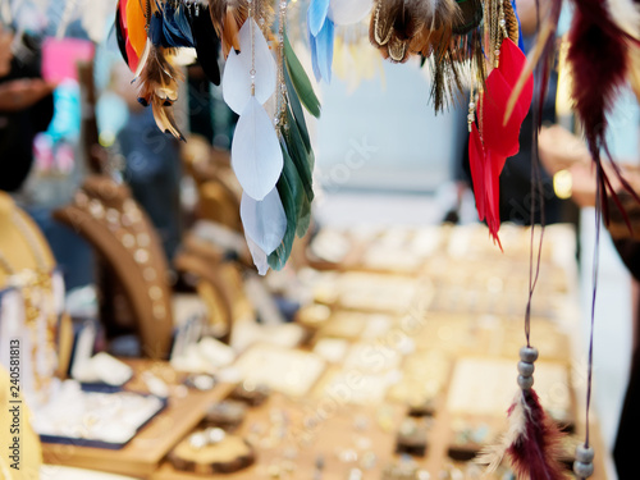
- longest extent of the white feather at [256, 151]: 5 cm.
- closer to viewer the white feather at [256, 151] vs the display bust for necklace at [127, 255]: The white feather.
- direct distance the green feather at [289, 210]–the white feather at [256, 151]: 4 cm.
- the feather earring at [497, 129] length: 10 cm.
